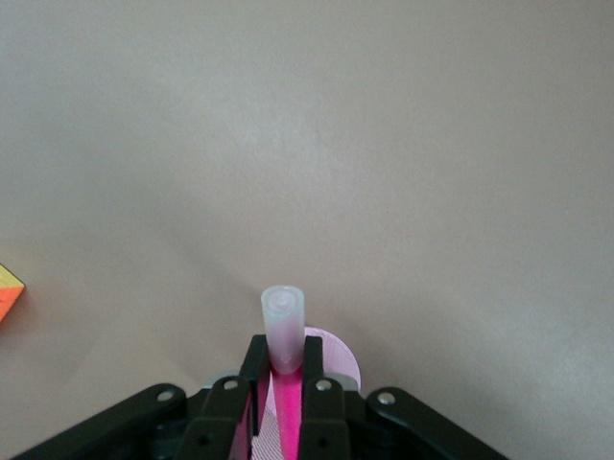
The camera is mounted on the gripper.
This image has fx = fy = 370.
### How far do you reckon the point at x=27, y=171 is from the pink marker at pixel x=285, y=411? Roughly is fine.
Around 12 in.

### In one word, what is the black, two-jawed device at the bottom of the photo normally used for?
Gripping

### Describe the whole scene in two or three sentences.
A black gripper reaches in from the bottom of the view, with a bright pink, marker-like object with a translucent whitish end between its jaws. A rounded pale pink or lilac object sits behind the jaws, and part of a yellow and orange item shows at the left edge. The rest of the view is a plain, greyish-beige surface with soft shadows.

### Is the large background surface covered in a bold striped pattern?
No, it's plain.

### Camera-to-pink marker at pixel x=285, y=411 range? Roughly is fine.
Around 7 in.

